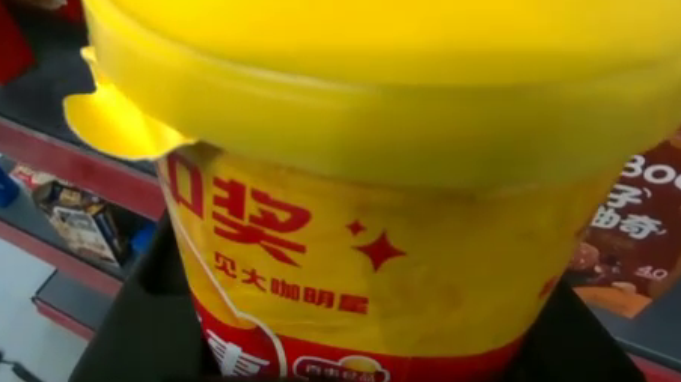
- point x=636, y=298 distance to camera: 29.9 centimetres
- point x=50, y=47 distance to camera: 57.8 centimetres
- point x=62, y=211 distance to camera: 73.0 centimetres
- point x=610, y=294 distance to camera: 30.4 centimetres
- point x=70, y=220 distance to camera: 74.5 centimetres
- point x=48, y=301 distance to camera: 118.4 centimetres
